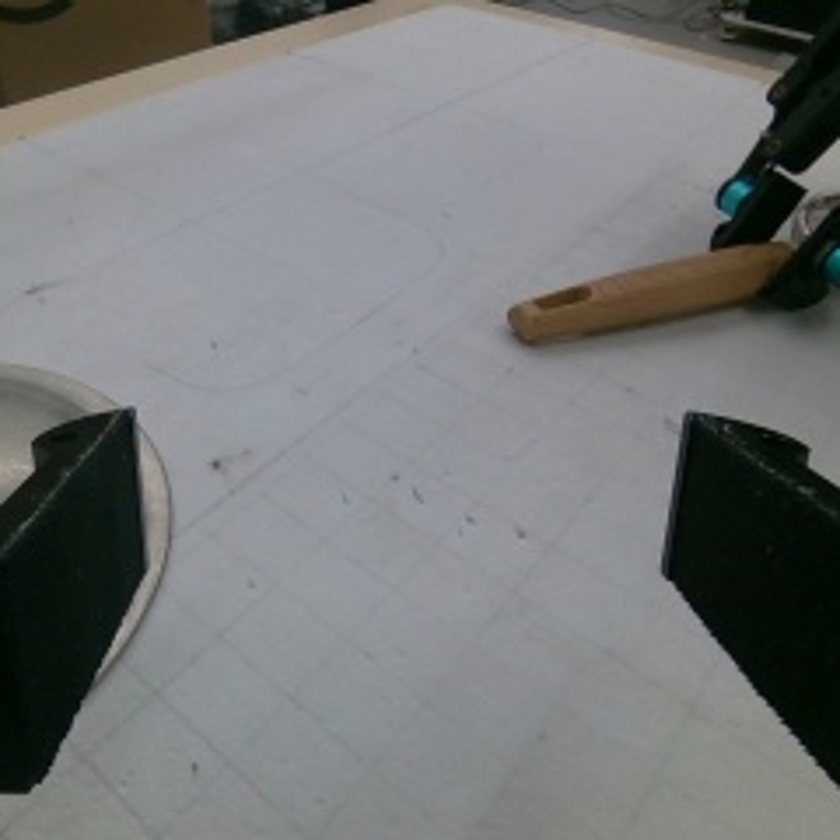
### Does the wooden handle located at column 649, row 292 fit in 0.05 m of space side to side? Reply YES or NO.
YES

